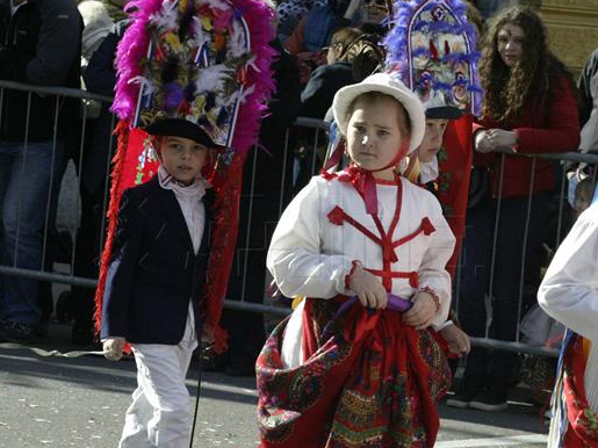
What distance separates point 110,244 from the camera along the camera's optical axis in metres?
10.2

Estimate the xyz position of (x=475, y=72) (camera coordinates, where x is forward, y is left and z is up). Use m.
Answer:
(10.29, -0.62, 0.54)

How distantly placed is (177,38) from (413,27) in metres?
0.82

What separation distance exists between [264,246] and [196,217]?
5153 millimetres

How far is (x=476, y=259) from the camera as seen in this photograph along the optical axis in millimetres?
14832

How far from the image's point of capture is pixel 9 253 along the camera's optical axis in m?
15.9

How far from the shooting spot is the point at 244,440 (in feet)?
41.5

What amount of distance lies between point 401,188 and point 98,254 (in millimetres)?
7037

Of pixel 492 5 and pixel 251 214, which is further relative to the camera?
pixel 492 5

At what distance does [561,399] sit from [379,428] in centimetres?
75

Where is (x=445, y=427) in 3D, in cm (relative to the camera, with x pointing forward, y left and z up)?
(1357, -68, -95)

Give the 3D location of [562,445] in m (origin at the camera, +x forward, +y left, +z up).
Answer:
(8.79, -0.80, -0.67)

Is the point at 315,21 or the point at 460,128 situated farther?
the point at 315,21

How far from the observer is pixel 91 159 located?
15.9m

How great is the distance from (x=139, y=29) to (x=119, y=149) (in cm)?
59

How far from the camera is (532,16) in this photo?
47.7 ft

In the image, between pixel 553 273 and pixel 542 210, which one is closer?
pixel 553 273

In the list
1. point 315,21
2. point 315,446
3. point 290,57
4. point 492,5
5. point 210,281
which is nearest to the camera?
point 315,446

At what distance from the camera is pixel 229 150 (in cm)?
1020

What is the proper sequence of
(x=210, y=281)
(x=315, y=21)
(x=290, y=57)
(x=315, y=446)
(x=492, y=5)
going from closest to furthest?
1. (x=315, y=446)
2. (x=210, y=281)
3. (x=290, y=57)
4. (x=315, y=21)
5. (x=492, y=5)

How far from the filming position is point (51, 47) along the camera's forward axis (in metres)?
15.7

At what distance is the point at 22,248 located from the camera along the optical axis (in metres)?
15.9

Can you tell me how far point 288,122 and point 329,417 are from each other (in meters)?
6.15
